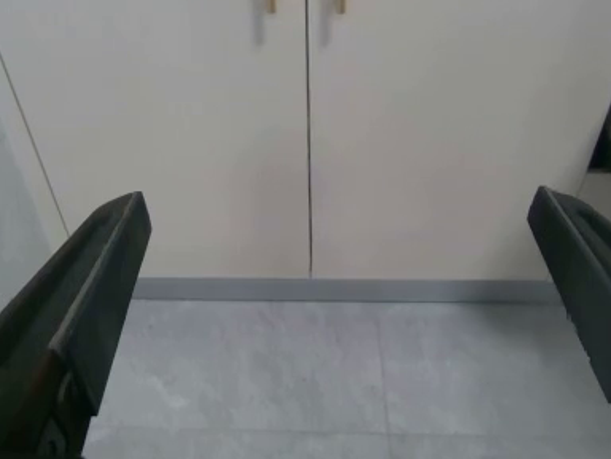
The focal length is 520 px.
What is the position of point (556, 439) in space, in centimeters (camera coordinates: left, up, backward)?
(-38.1, -31.9, -79.5)

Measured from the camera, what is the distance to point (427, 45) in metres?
0.641

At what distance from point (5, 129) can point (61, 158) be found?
3.14 inches

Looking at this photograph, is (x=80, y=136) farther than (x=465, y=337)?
No

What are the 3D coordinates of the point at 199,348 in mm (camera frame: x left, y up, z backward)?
(187, -208, -921)

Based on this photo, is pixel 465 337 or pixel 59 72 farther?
pixel 465 337

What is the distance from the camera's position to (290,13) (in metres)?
0.620

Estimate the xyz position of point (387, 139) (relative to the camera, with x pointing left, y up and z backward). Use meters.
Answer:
(-0.113, 0.125, -0.727)

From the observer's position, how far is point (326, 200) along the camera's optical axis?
796mm

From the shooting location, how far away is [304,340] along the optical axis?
931mm

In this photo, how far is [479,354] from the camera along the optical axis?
2.982 ft

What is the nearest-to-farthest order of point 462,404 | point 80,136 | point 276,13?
point 276,13 → point 80,136 → point 462,404

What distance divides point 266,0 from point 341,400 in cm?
60.0

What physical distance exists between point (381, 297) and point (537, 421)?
1.068 ft

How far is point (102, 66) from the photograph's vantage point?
2.184 ft

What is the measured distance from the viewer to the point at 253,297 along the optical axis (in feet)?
3.238

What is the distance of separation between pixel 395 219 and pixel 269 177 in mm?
206

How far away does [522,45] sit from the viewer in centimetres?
63.7

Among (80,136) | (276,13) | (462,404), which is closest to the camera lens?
(276,13)

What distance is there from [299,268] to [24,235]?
430mm

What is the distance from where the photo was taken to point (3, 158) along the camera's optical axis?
0.730 meters

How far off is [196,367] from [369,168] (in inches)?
17.62

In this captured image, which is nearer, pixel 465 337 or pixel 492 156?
pixel 492 156
